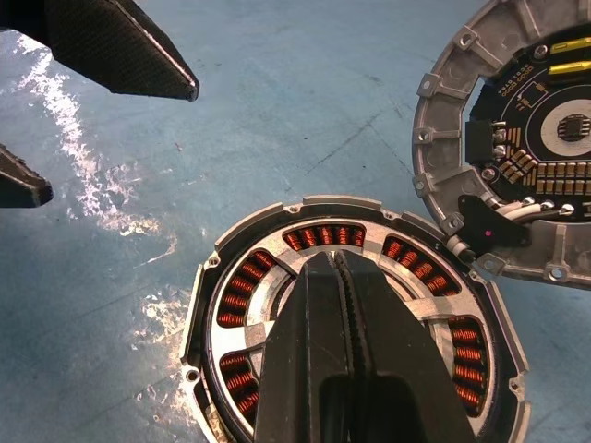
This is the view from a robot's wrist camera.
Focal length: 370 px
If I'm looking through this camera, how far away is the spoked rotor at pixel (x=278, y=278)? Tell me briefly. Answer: That's 4.4 inches.
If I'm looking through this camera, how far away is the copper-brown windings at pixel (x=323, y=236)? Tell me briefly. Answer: That's 4.9 inches.
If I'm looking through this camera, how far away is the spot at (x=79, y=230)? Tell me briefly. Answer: That's 5.9 inches.
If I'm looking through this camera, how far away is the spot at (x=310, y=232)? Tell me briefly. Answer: That's 4.9 inches.
